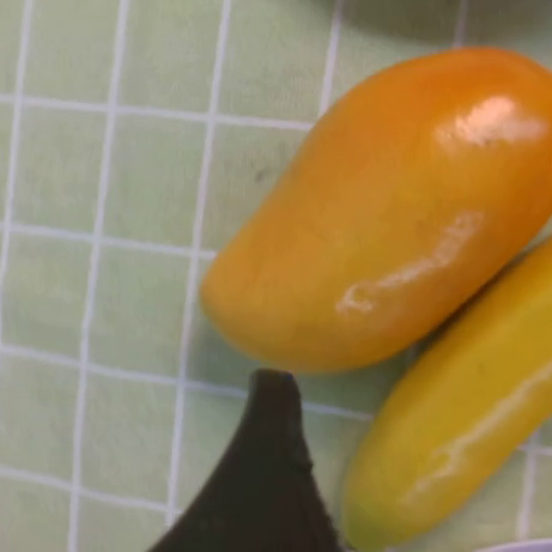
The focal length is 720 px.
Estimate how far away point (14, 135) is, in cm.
28.2
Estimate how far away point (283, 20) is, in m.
0.247
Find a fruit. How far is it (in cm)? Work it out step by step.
Position in the image: (435, 169)
Edges: (250, 354), (539, 65)
Apparent size = sqrt((539 - 250)^2 + (354 - 65)^2) = 409 px
Physical size: about 10.9 cm
Distance from the camera = focal length * physical size / apparent size = 720 * 10.9 / 409 = 19.2 cm
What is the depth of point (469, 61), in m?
0.187
